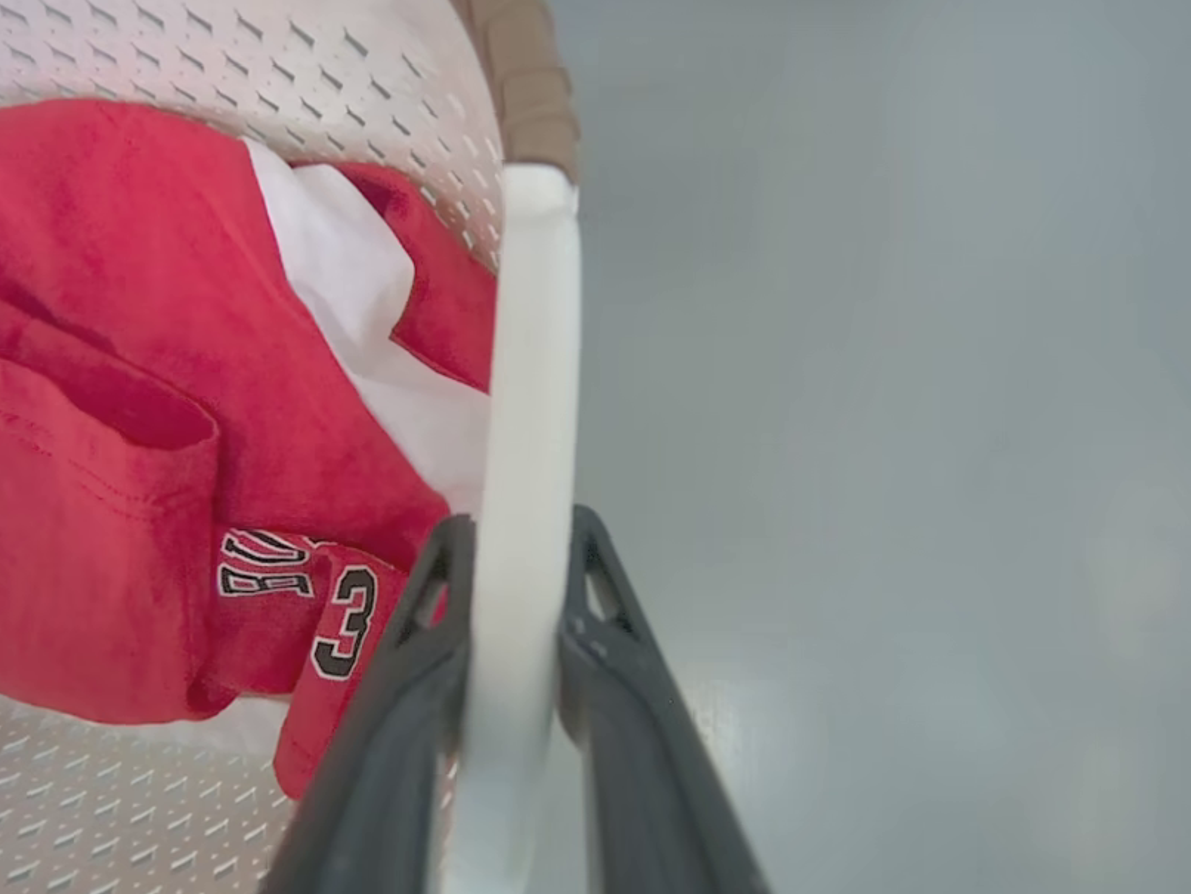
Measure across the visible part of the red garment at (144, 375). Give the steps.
True span ≈ 15.7 cm
Endpoints: (54, 708), (211, 131)
Span in the image = √((211 - 54)² + (708 - 131)²) = 598 px
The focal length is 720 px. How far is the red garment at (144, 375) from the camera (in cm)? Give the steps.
Depth = focal length × true span / span in the image = 720 × 15.7 / 598 = 18.9 cm
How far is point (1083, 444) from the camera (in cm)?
20.6
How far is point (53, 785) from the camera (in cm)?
20.6
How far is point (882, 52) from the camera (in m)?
0.218
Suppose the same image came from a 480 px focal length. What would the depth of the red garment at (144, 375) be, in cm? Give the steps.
Depth = focal length × true span / span in the image = 480 × 15.7 / 598 = 12.6 cm
